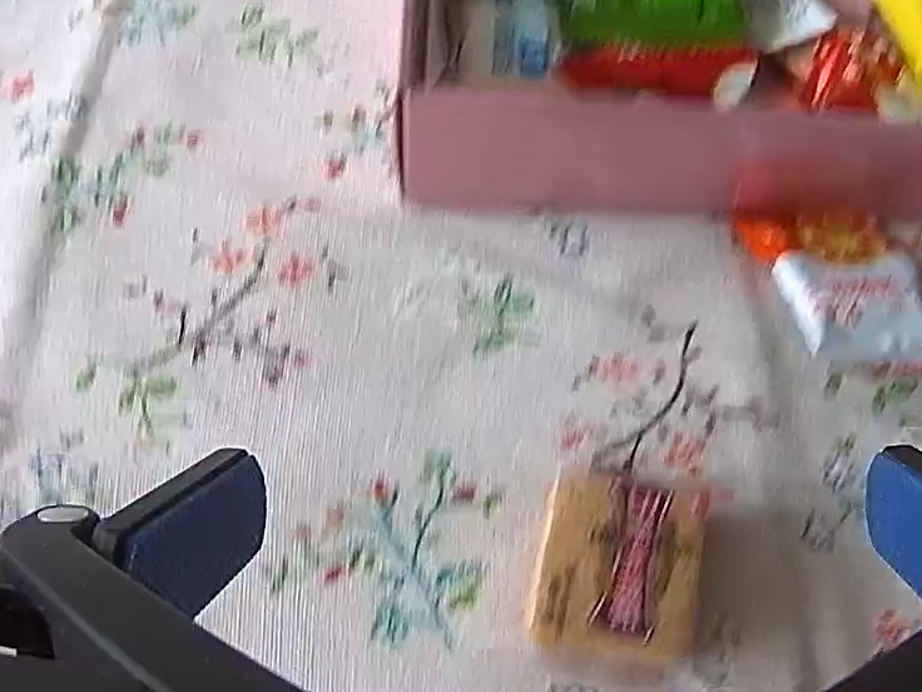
With the gripper fingers opening to 70 mm, is the tan biscuit pack too wide to fit between them? Answer: No.
From the viewpoint of the camera, is the floral cloth at (10, 202) to the right or left of the tan biscuit pack? Answer: Left.
The pink box at (762, 152) is where the tan biscuit pack has to end up. Which way does it move, left or right? Answer: Right.
In the displayed image, does the tan biscuit pack lie down or up relative to the floral cloth at (10, 202)? Answer: Down.
is the tan biscuit pack down or up from the pink box at (762, 152) in the photo? one word answer Answer: Down.
